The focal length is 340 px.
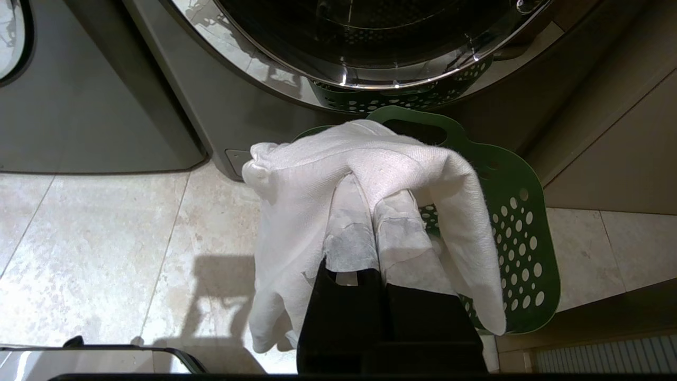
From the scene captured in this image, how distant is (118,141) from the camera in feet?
2.382

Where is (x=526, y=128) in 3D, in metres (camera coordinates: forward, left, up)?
(0.604, -0.324, 0.108)

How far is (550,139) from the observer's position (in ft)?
2.107

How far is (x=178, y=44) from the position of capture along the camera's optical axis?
0.485m

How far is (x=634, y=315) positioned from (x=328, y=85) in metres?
0.462

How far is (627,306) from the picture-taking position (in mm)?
377

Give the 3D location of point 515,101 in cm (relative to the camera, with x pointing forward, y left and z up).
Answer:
(53.9, -27.2, 13.9)

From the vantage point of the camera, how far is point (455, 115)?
0.555 metres

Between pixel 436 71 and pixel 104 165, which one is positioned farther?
pixel 104 165

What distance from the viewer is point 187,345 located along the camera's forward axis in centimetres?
67.1

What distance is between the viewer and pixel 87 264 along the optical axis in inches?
29.36

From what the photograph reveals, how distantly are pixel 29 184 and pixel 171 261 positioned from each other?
0.435 metres

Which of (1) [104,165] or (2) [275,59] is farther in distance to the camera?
(1) [104,165]

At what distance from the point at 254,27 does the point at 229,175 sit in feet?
1.441

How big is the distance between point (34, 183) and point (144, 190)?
0.910 feet

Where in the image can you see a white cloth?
(318, 179)

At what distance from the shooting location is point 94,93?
604 millimetres

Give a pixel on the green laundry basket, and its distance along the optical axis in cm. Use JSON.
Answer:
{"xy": [523, 254], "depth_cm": 52.2}

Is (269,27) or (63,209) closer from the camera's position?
(269,27)
